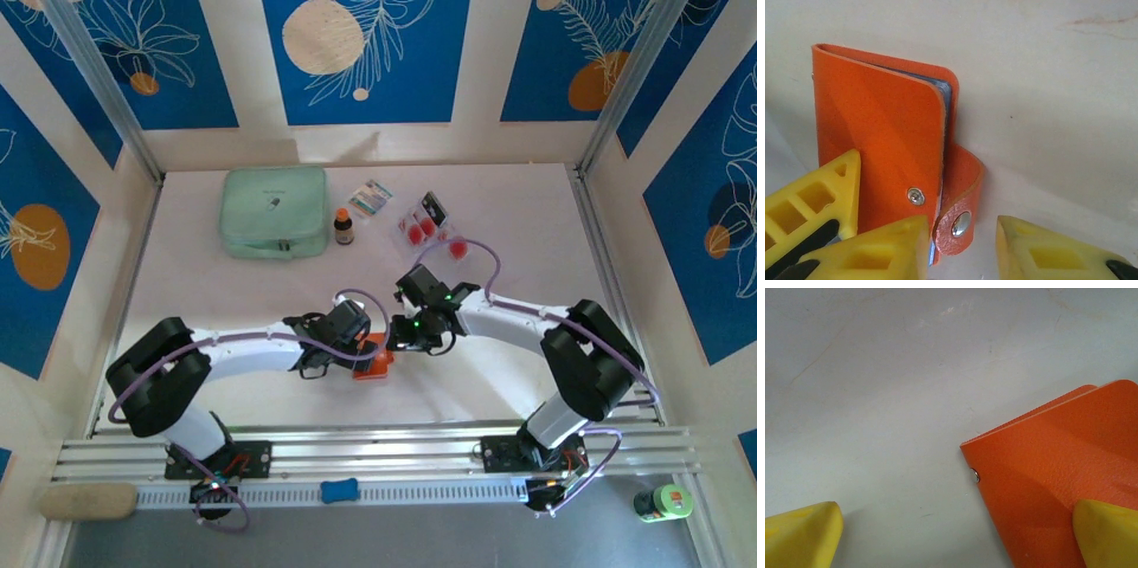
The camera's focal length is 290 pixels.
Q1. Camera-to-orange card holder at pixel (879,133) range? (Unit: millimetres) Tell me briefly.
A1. It's roughly 116 mm from the lens.

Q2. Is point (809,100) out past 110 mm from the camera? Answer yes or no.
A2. yes

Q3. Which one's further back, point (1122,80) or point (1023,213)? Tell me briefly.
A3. Point (1023,213) is the farther one.

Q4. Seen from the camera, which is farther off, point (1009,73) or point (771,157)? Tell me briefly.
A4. point (771,157)

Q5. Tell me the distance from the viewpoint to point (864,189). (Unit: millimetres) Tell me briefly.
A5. About 132 mm.

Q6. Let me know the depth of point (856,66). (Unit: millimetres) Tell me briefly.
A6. 110 mm.

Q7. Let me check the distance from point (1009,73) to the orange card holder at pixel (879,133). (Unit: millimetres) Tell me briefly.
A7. 56 mm

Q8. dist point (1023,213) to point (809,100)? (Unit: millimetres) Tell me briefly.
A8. That's roughly 122 mm.

